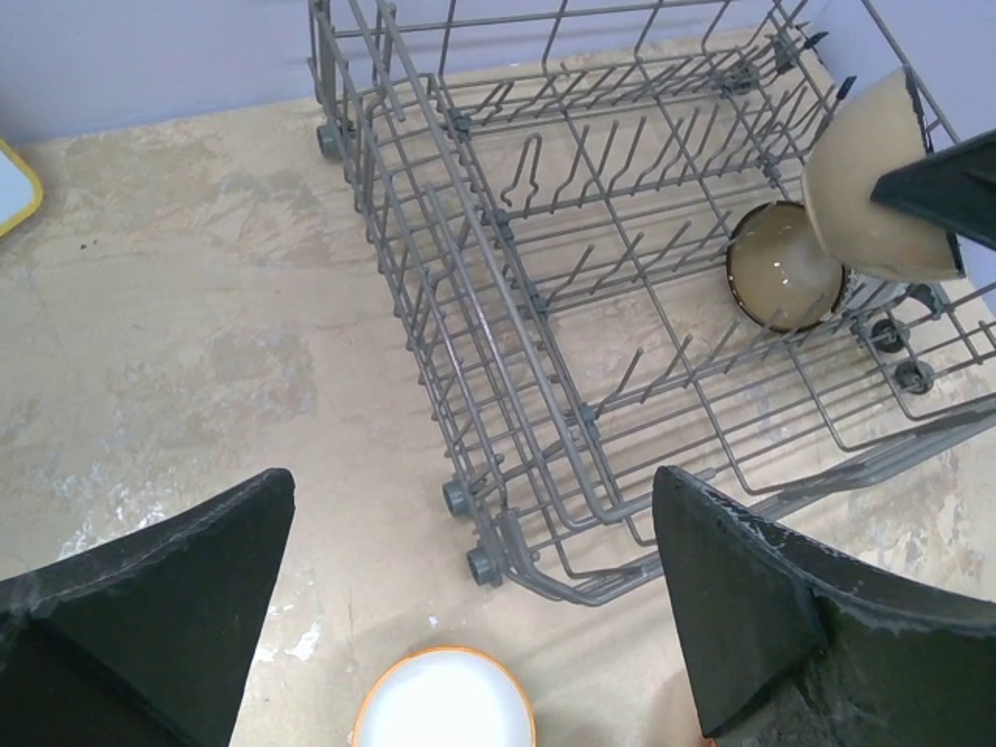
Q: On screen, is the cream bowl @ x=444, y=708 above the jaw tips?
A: No.
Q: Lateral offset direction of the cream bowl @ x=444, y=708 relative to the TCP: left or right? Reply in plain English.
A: My answer: left.
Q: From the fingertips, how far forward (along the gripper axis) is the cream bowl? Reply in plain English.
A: It's 3cm.
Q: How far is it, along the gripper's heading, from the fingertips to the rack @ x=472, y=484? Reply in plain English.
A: I'd say 16cm.
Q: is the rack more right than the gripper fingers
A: no
